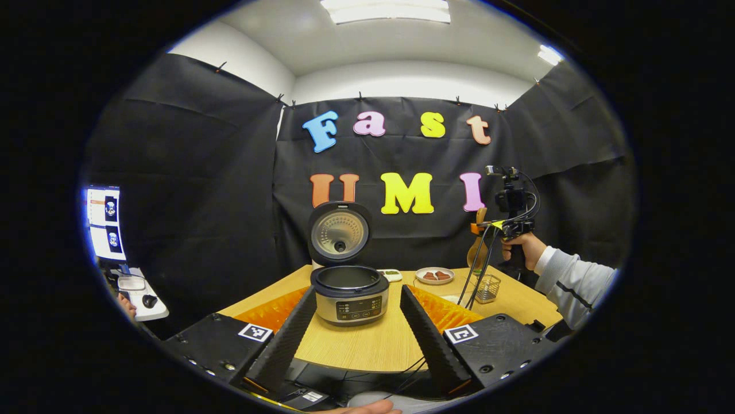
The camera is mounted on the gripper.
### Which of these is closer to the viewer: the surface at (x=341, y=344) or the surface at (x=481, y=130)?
The surface at (x=341, y=344)

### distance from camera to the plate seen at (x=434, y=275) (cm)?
86.5 centimetres

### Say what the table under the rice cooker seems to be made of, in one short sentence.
The table seems to be made of light-coloured wood.

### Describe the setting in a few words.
An indoor space with black curtained walls

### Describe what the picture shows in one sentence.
A fisheye view from a gripper shows an open rice cooker on a table with some dishes, a person's arm holding a device on the right, and colourful letters spelling "Fast UMI" on a black backdrop.

